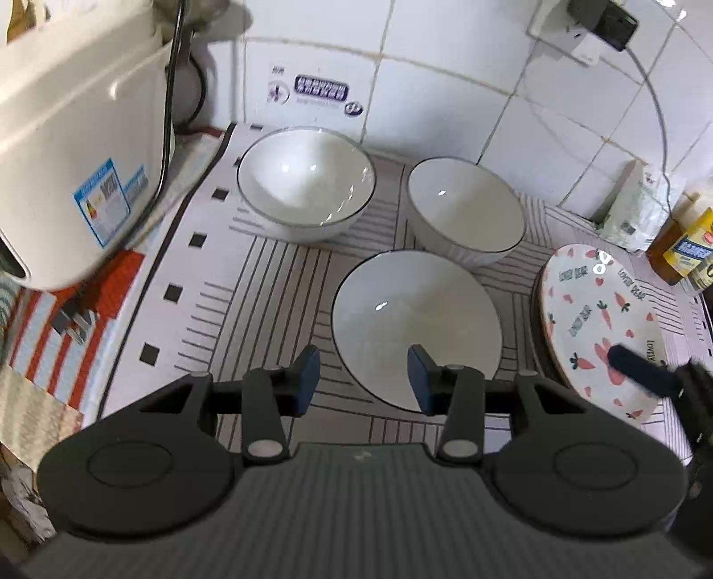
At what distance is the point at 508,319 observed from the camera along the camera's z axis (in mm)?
292

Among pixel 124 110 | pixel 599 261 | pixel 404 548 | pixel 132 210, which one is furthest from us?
pixel 599 261

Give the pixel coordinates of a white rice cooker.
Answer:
(75, 147)

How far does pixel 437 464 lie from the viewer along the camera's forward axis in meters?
0.06

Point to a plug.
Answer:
[601,22]

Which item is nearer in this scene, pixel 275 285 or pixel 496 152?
pixel 275 285

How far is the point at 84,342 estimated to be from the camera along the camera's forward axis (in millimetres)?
209

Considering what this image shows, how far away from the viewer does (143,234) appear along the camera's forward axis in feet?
0.91

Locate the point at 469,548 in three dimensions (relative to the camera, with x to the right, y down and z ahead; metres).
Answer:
(0.016, 0.042, 0.035)

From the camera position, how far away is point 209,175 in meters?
0.32

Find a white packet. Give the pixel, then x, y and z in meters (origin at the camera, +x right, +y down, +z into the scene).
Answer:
(632,209), at (0.377, -0.091, 0.336)

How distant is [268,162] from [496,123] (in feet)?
0.86

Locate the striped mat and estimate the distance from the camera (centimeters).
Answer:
[250, 285], 26.9 centimeters

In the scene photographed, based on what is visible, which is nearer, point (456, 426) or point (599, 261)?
point (456, 426)

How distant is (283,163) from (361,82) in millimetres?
133

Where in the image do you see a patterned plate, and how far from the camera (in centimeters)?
(592, 311), 28.6 centimeters

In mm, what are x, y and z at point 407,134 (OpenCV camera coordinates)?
(56, -170, 372)

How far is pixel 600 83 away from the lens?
9.96 inches

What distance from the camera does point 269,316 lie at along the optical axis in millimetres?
257

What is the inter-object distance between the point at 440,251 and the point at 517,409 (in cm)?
20.6

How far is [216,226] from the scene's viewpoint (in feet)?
0.95

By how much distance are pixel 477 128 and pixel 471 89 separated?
0.05 m
